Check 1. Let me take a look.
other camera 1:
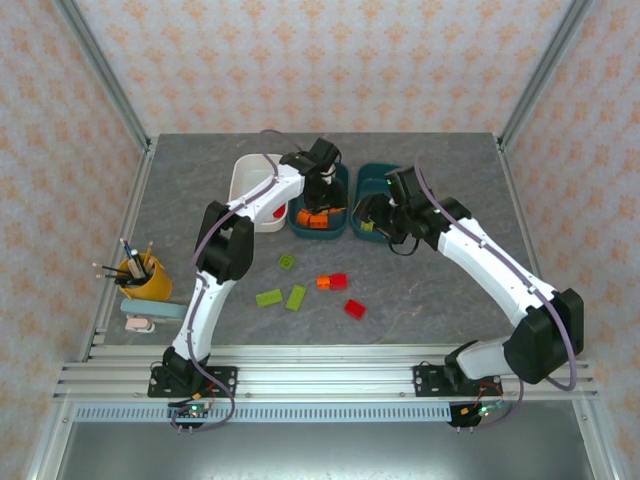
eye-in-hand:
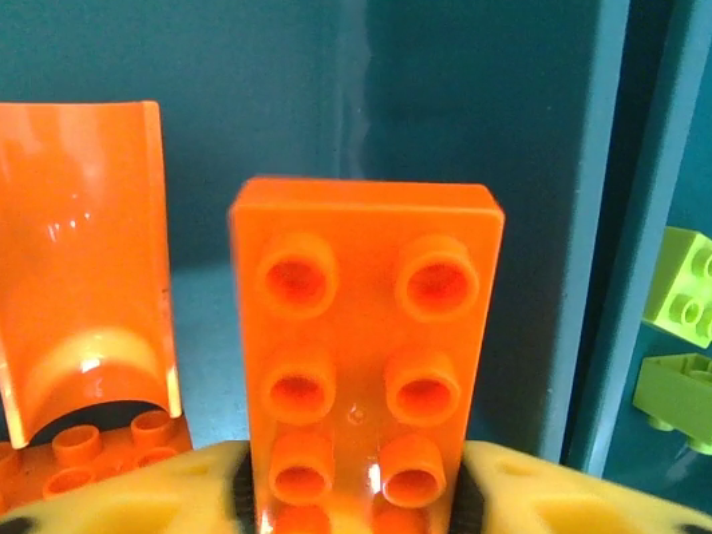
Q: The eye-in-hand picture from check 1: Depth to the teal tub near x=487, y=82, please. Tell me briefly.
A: The depth is 0.099 m.
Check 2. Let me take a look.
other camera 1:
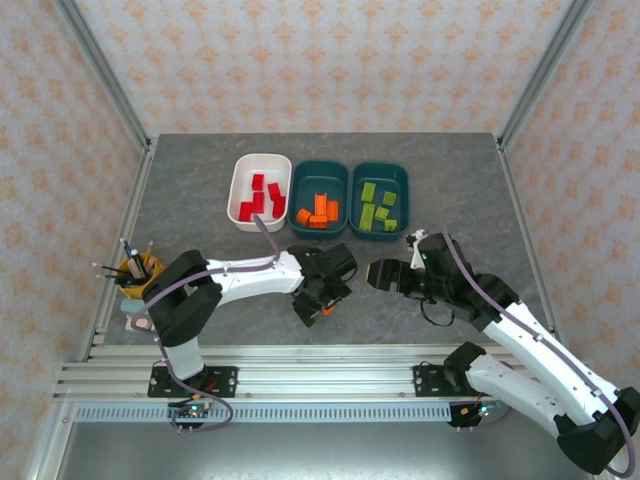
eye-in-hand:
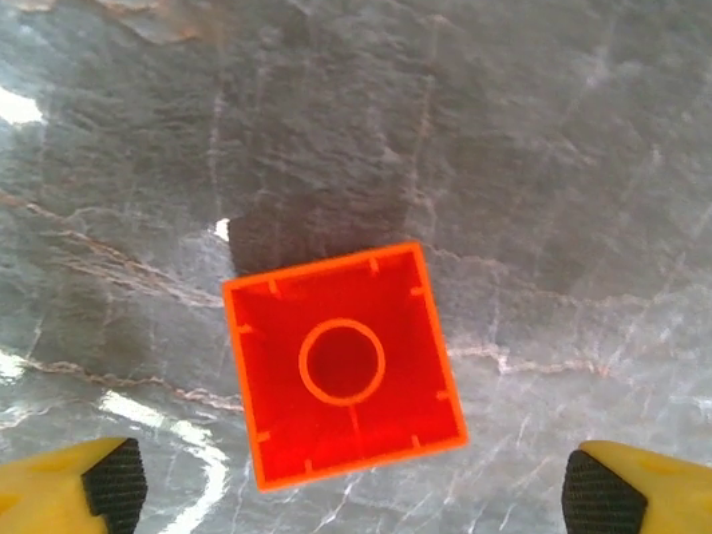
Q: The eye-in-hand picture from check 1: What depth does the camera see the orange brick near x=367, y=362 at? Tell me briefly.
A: Its depth is about 0.073 m.
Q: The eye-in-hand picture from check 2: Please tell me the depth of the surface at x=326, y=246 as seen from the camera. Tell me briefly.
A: The camera is 0.092 m from the surface at x=326, y=246.
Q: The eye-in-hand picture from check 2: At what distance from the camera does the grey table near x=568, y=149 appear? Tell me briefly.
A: 0.090 m.
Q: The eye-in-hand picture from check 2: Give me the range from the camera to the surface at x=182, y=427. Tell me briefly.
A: It's 0.109 m away.
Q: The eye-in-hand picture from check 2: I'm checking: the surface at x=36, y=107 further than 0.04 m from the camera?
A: Yes
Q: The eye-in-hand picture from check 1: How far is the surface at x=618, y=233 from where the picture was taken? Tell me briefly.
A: Its depth is about 0.092 m.
